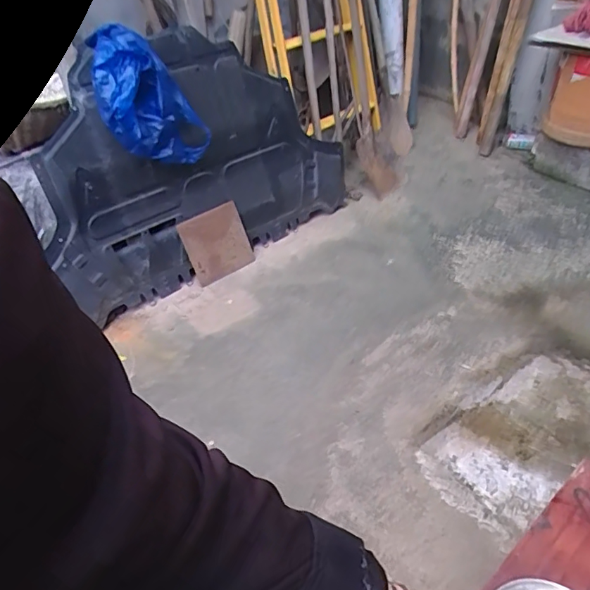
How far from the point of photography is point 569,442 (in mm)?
1158

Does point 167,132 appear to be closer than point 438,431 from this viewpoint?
No

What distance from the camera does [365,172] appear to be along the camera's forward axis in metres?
1.864

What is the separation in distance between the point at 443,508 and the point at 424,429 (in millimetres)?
197

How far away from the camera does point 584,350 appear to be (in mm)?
1346

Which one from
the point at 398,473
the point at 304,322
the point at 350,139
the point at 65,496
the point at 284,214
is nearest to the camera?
the point at 65,496

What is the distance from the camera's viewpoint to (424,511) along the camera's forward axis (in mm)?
1044

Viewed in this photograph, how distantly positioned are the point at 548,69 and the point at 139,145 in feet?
4.144

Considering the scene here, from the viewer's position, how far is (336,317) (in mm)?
1464

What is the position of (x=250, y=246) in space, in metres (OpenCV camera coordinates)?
(-0.147, -0.161, 1.612)

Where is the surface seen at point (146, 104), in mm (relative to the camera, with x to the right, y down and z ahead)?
(-401, -515, 1325)

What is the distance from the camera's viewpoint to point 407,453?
1.147 metres

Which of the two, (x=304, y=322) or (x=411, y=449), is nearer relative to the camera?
(x=411, y=449)

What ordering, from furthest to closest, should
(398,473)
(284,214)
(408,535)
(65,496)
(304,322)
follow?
(284,214)
(304,322)
(398,473)
(408,535)
(65,496)

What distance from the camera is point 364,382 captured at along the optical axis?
129.9 centimetres

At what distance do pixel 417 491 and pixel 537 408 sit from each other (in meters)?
0.395

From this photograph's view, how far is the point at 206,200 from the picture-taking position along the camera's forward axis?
1.509 m

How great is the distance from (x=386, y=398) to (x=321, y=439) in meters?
0.223

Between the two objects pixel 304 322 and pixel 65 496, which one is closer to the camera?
pixel 65 496

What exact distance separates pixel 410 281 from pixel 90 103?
1.042 m

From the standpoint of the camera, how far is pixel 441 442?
46.04 inches

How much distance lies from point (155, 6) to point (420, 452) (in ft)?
5.009

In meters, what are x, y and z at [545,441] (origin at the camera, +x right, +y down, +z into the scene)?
(0.598, 0.350, 1.166)
